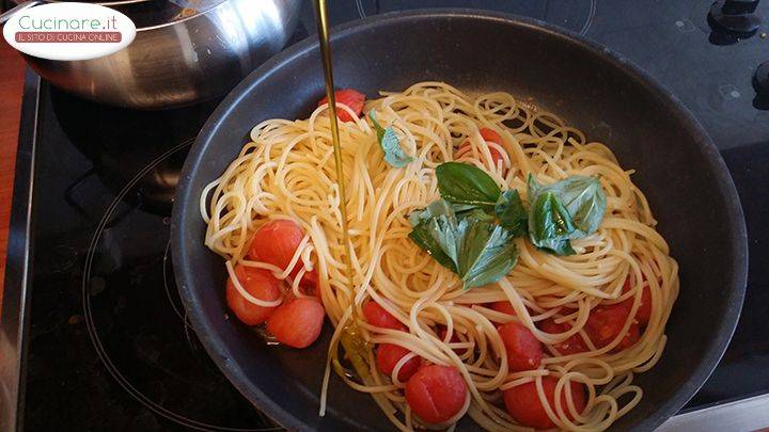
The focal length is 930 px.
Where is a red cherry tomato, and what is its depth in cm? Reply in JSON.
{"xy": [533, 404], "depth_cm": 43.4}
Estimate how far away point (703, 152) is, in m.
0.464
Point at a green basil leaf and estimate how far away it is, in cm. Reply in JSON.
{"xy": [465, 242], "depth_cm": 45.8}
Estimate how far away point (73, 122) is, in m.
0.537
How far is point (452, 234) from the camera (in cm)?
45.9
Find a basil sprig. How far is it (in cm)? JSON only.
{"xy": [501, 220], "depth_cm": 46.5}
